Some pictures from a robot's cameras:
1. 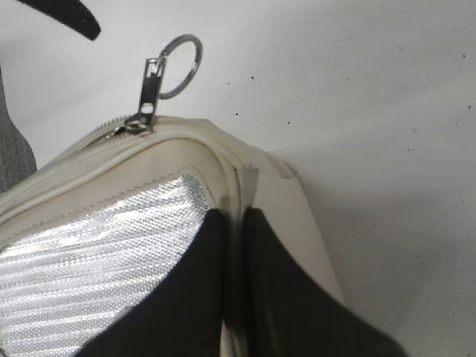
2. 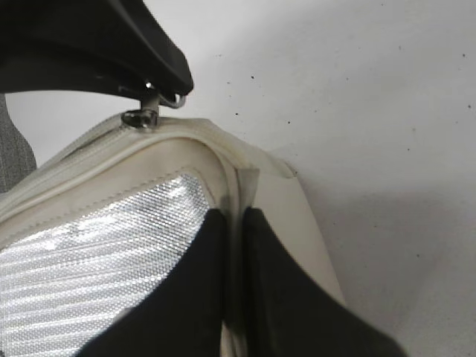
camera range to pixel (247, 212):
0.114 m.
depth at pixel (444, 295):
0.208 m.
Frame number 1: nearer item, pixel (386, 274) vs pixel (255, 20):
Pixel (386, 274).
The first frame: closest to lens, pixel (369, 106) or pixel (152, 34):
Pixel (369, 106).
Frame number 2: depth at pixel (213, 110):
0.269 m.
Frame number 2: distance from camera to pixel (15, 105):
0.349 m.
